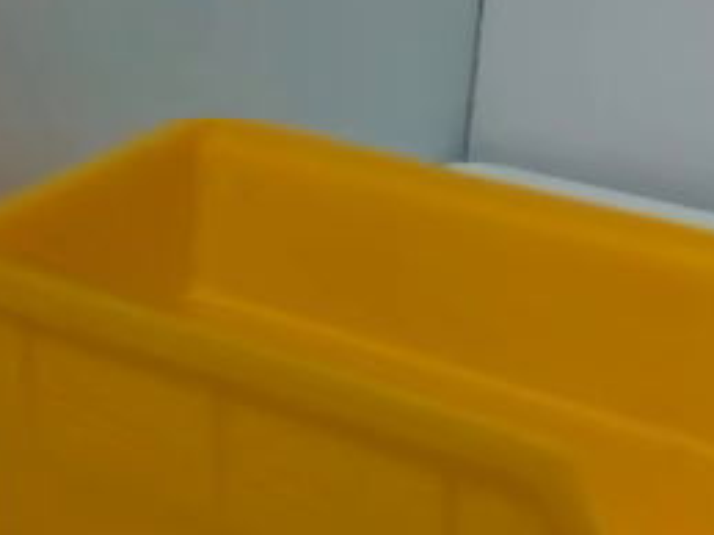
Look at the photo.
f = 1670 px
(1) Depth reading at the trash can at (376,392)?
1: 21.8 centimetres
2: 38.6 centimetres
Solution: 2
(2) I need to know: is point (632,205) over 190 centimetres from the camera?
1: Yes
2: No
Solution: 2
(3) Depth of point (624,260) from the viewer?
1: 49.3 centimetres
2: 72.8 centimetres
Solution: 1
